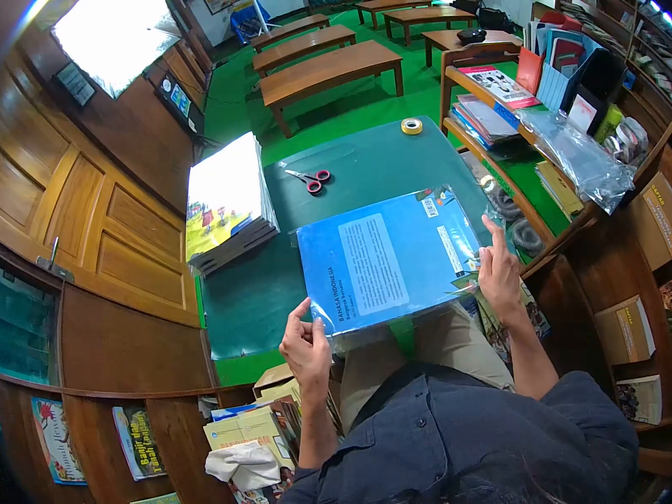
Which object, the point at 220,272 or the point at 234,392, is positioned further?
the point at 234,392

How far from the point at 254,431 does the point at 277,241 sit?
1.416ft

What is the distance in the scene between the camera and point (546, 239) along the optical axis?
26.29 inches

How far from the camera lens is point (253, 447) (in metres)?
0.434

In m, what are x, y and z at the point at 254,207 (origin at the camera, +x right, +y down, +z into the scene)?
(-0.153, -0.084, 0.463)

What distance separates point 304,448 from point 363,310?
0.807ft

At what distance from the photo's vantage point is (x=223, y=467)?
396 mm

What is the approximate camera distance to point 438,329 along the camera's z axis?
1.754 feet

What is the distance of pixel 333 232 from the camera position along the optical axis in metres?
0.461

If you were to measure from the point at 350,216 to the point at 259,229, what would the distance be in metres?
0.170

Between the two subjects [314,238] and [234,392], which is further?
[234,392]

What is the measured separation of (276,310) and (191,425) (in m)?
0.601

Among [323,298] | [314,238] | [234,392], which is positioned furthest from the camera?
[234,392]

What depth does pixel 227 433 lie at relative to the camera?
463mm

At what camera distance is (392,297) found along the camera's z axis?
0.392 meters

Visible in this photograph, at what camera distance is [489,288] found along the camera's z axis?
0.311 metres

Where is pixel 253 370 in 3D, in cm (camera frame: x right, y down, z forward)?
(-42.3, 59.3, 115.4)

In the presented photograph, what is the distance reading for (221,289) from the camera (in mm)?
490

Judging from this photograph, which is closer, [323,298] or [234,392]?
[323,298]

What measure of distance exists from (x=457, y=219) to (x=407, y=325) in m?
0.338

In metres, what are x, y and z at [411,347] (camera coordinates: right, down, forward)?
(0.178, 0.228, 0.568)

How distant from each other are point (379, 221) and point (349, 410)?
0.414m

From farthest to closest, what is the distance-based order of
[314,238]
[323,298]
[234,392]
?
[234,392] > [314,238] > [323,298]
